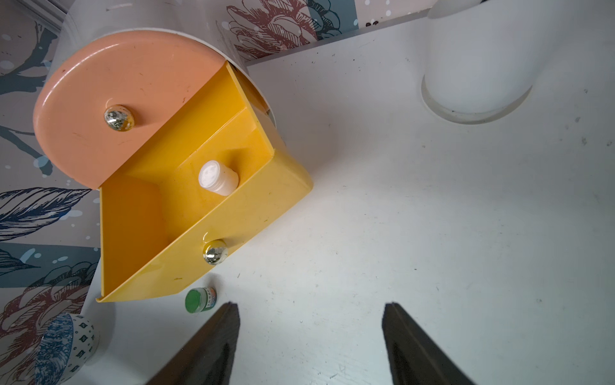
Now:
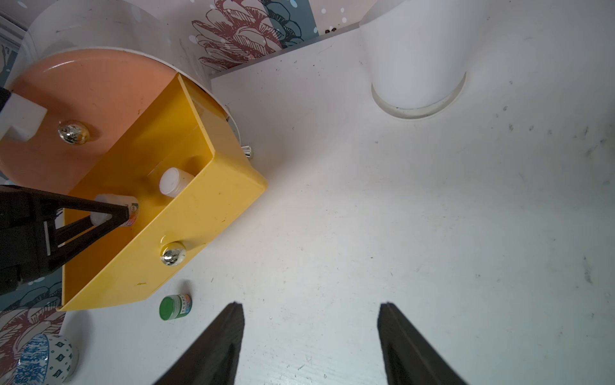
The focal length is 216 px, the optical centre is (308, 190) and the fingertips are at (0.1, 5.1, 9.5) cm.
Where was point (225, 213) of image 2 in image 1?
[271, 213]
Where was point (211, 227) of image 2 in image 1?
[253, 227]
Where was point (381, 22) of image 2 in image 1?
[455, 19]
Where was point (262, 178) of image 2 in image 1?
[310, 178]
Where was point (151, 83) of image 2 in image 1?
[199, 70]
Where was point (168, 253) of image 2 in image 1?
[211, 252]
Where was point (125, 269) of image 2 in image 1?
[166, 265]
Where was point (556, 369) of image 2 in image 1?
out of view
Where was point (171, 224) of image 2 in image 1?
[217, 222]
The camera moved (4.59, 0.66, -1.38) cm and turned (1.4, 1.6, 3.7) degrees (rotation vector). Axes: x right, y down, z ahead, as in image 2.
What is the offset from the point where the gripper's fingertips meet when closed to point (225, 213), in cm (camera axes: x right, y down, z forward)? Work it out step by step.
Same point in image 1: (271, 213)
Lens distortion: small
With the camera's turn undone = (271, 213) rotated by (-1.4, -1.6, -3.7) degrees = (266, 221)
Parallax in x = 266 - 225 = 41 px
Pixels from centre = 266 - 308 = -42 px
Depth = (focal length · move right - pixels from centre · move ahead) / parallax = (216 · 4.59 - (-42) · (-1.38)) / 41 = (991.44 - 57.96) / 41 = 933.48 / 41 = 22.8 cm
Right of the camera = (x - centre x) · depth / focal length = (225 - 308) · 22.8 / 216 = -8.8 cm
Down from the camera = (y - centre y) · depth / focal length = (213 - 190) · 22.8 / 216 = 2.4 cm
Offset = (right, down, depth) - fingertips = (-8.8, 2.4, 22.8) - (0.1, 5.1, 9.5) = (-8.9, -2.7, 13.3) cm
Would closing now pinch that exact spot? no
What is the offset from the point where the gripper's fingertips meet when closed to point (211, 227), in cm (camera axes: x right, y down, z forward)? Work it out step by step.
Same point in image 1: (253, 227)
Lens distortion: small
With the camera's turn undone = (253, 227) rotated by (-1.4, -1.6, -3.7) degrees = (249, 236)
Parallax in x = 249 - 211 = 38 px
Pixels from centre = 249 - 308 = -59 px
Depth = (focal length · move right - pixels from centre · move ahead) / parallax = (216 · 4.59 - (-59) · (-1.38)) / 38 = (991.44 - 81.42) / 38 = 910.02 / 38 = 23.9 cm
Right of the camera ≈ -10.8 cm
Down from the camera ≈ 3.9 cm
Offset = (right, down, depth) - fingertips = (-10.8, 3.9, 23.9) - (0.1, 5.1, 9.5) = (-10.9, -1.2, 14.4) cm
Would closing now pinch that exact spot? no
